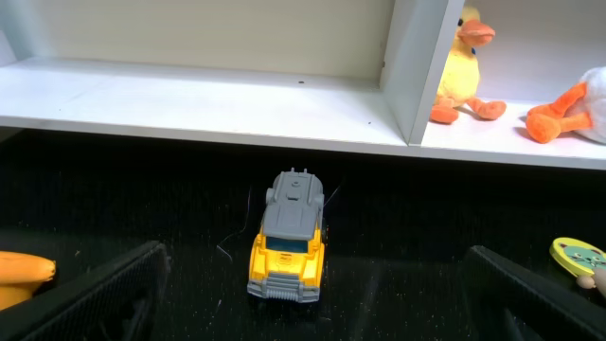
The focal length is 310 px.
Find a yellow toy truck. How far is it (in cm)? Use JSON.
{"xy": [287, 255], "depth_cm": 23.5}
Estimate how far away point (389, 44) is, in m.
0.385
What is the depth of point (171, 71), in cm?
43.5
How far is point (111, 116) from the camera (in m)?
0.318
